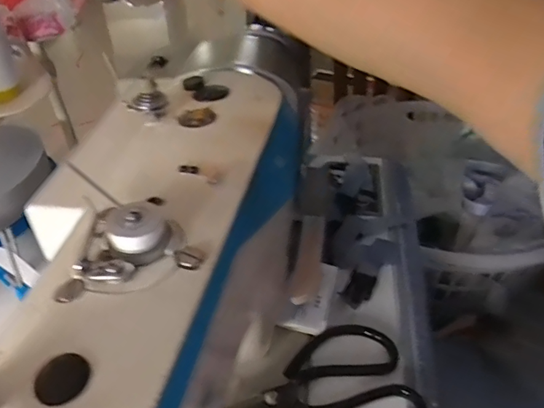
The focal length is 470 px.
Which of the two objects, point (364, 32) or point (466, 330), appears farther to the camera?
point (466, 330)

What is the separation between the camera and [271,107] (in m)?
0.325

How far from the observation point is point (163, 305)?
0.626 ft

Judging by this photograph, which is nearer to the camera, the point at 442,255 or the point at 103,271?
the point at 103,271

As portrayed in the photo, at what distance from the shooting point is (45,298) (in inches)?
7.61

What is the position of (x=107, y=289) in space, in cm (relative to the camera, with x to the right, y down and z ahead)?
(-7.0, 3.7, 19.4)

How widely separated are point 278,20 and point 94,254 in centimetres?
20.9

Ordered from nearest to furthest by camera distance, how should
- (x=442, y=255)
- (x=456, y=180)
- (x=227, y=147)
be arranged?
(x=227, y=147) → (x=442, y=255) → (x=456, y=180)

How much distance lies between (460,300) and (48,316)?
72.6 centimetres

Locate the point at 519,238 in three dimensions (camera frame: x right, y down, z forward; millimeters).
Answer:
(367, 52, 720)

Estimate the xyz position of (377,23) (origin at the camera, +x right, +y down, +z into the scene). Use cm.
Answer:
(6.7, -11.6, 30.5)

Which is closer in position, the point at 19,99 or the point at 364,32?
the point at 364,32

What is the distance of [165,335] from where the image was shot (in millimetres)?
181

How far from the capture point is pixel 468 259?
69.7 cm

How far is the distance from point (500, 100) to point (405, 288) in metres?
0.249

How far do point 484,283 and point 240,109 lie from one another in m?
0.599

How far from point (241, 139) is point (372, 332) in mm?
247

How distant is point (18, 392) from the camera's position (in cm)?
15.9

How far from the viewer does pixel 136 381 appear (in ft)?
0.539

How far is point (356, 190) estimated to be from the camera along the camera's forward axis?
23.74 inches

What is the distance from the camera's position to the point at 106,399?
15.7cm

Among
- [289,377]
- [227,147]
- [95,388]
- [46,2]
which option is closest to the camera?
[95,388]

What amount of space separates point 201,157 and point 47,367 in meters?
0.143
